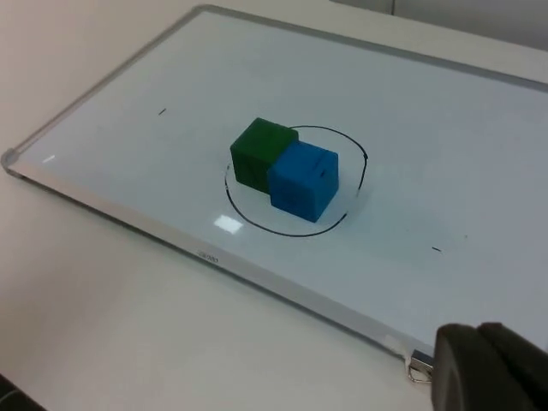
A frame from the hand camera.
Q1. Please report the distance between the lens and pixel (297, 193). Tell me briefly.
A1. Approximately 47.6 cm.

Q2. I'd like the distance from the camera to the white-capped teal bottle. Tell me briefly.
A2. I don't see the white-capped teal bottle anywhere in the frame.

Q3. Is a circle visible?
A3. yes

